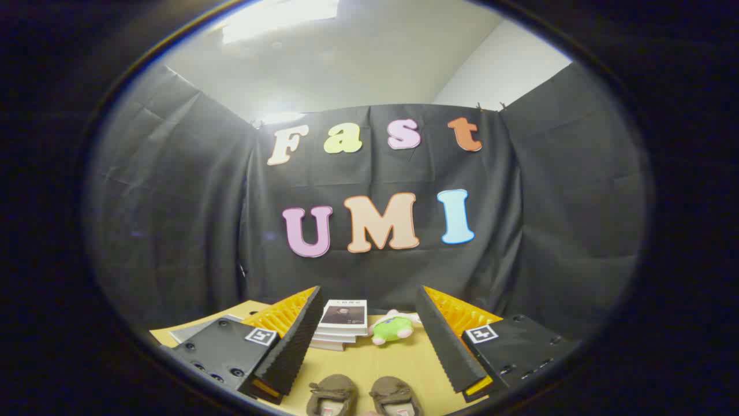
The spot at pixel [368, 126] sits 110.7 cm from the camera.
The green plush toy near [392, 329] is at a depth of 48.4 cm.
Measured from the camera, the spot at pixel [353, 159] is 107.1 cm away.
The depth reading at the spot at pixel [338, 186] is 104.5 cm.
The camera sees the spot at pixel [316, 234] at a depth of 101.3 cm.
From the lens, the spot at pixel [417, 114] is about 111.3 cm away.
